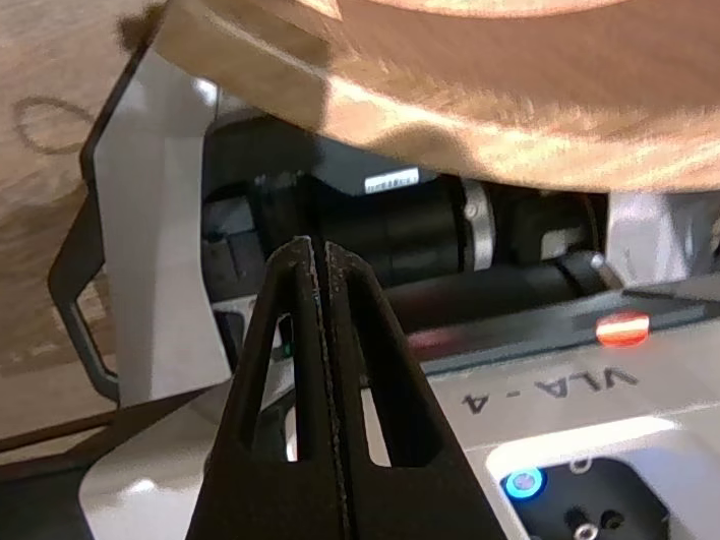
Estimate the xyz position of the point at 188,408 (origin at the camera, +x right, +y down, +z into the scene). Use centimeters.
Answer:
(-7.4, 6.0, 28.0)

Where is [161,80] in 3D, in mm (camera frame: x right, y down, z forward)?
(-138, -131, 453)

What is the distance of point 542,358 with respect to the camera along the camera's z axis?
28.0 cm

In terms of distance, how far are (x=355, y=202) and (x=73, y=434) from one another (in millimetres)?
339

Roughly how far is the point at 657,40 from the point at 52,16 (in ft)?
1.982

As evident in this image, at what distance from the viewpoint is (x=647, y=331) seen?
285 mm

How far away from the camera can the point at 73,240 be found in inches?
20.43

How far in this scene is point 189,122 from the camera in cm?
46.8

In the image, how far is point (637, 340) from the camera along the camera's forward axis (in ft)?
0.925

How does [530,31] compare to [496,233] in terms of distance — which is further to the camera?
[496,233]

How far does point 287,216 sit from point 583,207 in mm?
261

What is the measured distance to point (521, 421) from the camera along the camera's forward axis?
0.797ft

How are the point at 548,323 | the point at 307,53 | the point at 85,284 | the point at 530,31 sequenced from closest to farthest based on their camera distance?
1. the point at 307,53
2. the point at 530,31
3. the point at 548,323
4. the point at 85,284

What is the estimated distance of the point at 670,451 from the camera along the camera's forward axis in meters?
0.237

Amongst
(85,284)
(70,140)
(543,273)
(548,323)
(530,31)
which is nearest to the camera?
(530,31)

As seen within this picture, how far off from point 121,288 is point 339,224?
0.190m

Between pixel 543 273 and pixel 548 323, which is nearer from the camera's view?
pixel 548 323

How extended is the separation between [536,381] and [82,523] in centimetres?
18.6

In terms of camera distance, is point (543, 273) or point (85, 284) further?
point (85, 284)

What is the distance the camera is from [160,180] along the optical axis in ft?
1.592

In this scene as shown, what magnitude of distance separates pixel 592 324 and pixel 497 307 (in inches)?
3.09

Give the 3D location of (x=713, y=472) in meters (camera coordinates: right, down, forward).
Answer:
(0.106, 0.062, 0.218)

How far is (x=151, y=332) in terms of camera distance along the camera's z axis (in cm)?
54.1
